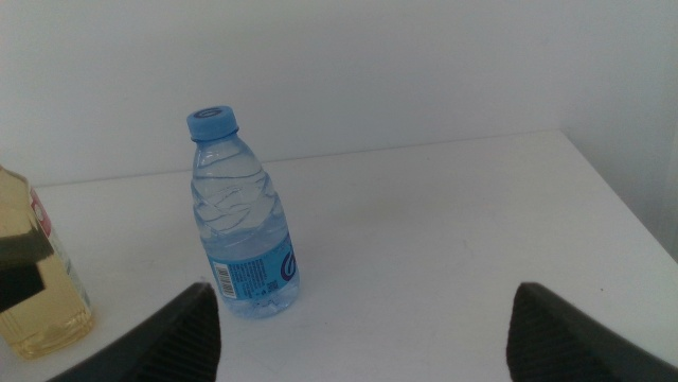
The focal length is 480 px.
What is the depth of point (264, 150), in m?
0.66
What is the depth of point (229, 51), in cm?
58.9
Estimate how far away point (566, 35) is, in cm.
55.6
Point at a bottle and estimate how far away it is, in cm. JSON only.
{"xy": [238, 212], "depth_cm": 33.9}
